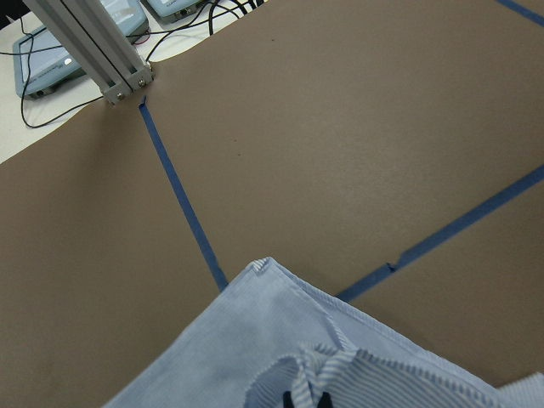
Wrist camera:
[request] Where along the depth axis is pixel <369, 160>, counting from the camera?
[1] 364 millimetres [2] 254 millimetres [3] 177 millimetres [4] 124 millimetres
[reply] 1
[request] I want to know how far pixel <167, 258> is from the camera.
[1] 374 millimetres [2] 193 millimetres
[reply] 1
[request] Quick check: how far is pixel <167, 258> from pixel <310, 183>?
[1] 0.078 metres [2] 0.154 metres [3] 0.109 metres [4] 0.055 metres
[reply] 2
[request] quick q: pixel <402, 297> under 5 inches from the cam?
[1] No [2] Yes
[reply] 1
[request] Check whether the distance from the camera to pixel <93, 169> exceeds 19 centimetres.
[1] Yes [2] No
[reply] 1
